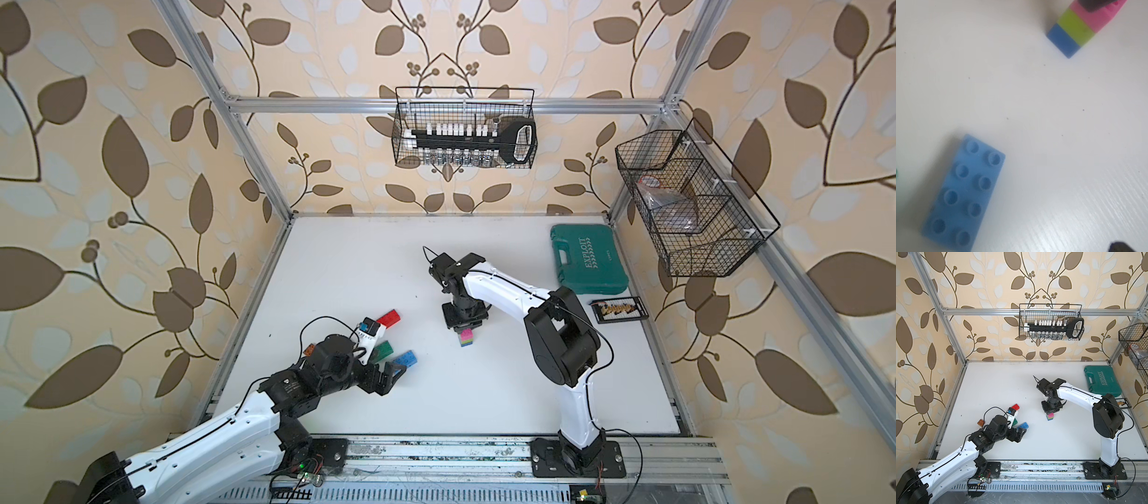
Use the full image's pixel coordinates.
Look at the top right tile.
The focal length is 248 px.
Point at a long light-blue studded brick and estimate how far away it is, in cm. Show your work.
Position in the image: (965, 195)
Endpoints: (942, 185), (988, 204)
Apparent size = sqrt((988 - 942)^2 + (204 - 185)^2) = 50 px
Real size: about 3.1 cm
Depth = focal length * real size / apparent size = 248 * 3.1 / 50 = 15.4 cm
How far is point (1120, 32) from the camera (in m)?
0.272
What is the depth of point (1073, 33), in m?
0.218
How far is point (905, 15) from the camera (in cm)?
19.9
